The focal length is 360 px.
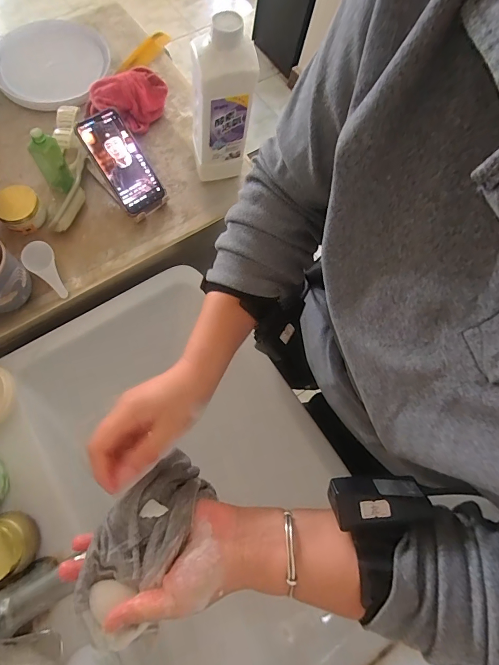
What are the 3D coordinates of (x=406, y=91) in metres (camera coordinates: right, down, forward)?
(0.077, -0.122, 0.181)

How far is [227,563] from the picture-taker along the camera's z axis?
296 millimetres

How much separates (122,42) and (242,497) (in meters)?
0.878

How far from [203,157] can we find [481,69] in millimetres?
450

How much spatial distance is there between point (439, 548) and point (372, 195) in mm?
262

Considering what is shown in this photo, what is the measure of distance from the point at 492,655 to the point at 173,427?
0.848 ft

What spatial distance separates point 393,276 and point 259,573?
24.7cm

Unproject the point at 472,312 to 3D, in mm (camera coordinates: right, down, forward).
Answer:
(126, -13, 223)

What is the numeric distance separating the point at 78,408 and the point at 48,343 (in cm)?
11.5

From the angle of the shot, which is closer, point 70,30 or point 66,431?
point 66,431

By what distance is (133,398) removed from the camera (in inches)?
12.43

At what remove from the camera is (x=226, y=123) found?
0.496m

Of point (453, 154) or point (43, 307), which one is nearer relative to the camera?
point (453, 154)

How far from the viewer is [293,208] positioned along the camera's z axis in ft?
1.116

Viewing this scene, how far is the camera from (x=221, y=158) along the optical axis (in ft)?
1.839

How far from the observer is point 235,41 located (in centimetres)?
40.4

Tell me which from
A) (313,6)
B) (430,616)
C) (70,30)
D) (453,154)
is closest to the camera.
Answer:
(453,154)

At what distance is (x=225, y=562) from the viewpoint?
0.970 ft

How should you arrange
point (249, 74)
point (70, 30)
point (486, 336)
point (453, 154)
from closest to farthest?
point (453, 154) → point (486, 336) → point (249, 74) → point (70, 30)

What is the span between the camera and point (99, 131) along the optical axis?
50.6cm

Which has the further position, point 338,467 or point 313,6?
point 313,6

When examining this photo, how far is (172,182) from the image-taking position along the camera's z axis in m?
0.601

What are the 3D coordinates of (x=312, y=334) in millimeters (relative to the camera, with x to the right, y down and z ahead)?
(76, 0, 467)
